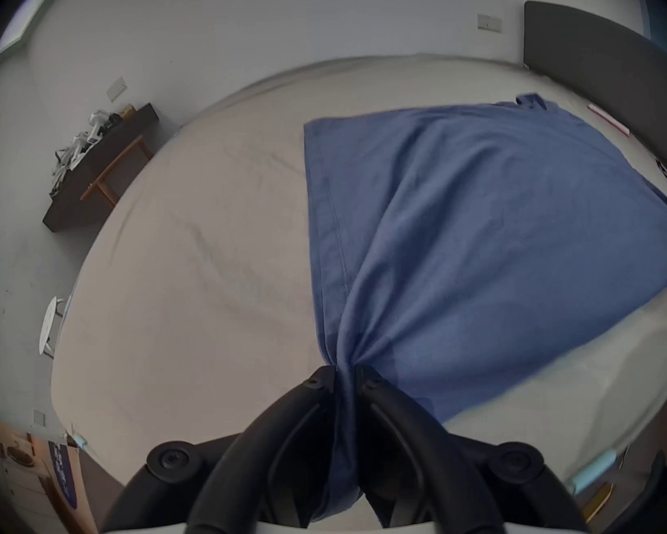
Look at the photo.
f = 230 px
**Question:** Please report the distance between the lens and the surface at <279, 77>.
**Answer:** 86.8 centimetres

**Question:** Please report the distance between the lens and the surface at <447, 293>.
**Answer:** 14.1 centimetres

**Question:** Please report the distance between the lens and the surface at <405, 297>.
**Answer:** 14.7 centimetres

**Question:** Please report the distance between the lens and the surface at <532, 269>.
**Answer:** 13.4 centimetres

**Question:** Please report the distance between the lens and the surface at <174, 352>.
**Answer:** 18.2 centimetres

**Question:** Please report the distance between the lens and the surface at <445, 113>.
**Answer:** 28.4 centimetres

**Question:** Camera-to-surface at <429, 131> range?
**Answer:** 25.4 centimetres

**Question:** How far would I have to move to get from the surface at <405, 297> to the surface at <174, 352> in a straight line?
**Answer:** 21.7 centimetres

